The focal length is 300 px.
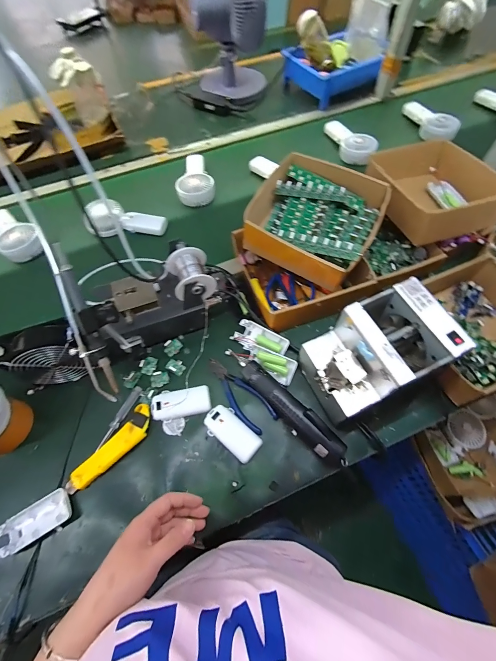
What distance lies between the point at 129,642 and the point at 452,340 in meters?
0.461

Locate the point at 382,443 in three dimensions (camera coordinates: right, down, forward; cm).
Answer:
(21.0, 17.6, 47.5)

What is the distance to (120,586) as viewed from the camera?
300 millimetres

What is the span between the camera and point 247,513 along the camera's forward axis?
43.3 cm

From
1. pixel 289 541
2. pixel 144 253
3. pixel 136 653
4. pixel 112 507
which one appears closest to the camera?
pixel 136 653

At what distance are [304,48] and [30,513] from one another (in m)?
1.283

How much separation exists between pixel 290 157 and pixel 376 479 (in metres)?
0.979

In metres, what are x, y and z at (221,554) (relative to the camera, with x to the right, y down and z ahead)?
(-0.040, 0.342, 0.464)

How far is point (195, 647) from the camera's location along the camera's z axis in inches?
9.84

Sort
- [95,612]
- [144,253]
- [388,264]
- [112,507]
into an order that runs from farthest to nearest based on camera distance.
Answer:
[144,253] → [388,264] → [112,507] → [95,612]

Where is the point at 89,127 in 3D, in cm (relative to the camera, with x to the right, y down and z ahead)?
(-43.1, -55.3, 82.8)

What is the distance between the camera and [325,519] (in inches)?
40.54

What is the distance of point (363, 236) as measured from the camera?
527 millimetres

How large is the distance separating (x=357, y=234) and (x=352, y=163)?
15.31 inches

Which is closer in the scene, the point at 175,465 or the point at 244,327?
the point at 175,465

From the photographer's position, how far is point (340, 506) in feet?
3.366

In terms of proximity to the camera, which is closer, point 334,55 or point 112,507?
point 112,507

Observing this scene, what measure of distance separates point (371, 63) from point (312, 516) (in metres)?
1.411

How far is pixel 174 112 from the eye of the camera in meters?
0.952

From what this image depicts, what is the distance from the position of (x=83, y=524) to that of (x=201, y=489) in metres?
0.171

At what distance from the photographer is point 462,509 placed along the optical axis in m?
0.699

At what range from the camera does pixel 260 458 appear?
466mm

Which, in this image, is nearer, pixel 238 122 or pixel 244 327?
pixel 244 327
